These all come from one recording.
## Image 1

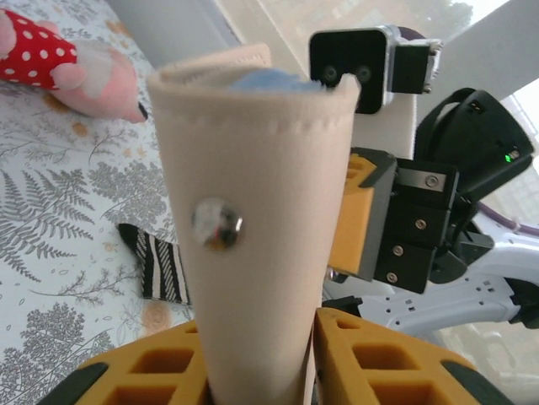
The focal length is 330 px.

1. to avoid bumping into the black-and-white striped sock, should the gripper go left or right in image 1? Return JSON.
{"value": "right"}
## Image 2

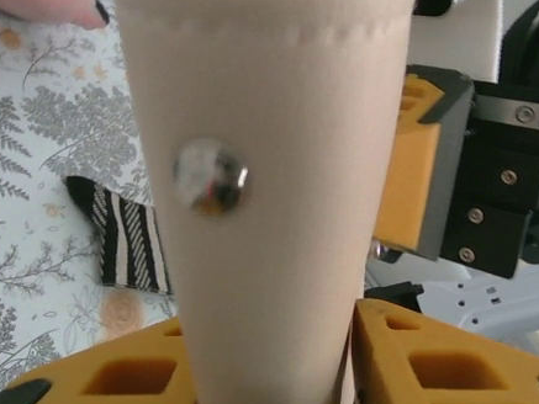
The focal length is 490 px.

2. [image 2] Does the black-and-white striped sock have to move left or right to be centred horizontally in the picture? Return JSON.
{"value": "right"}
